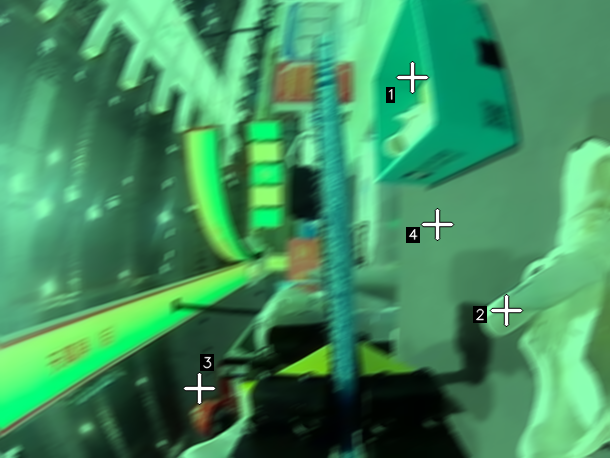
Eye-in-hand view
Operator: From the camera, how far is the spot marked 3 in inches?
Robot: 258.8 inches
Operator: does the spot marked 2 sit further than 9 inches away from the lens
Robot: No
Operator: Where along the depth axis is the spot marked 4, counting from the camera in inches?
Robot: 23.7 inches
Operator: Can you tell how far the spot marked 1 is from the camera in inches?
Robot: 24.0 inches
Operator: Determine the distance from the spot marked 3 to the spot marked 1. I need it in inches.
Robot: 328.9 inches
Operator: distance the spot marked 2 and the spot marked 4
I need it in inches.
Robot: 20.0 inches
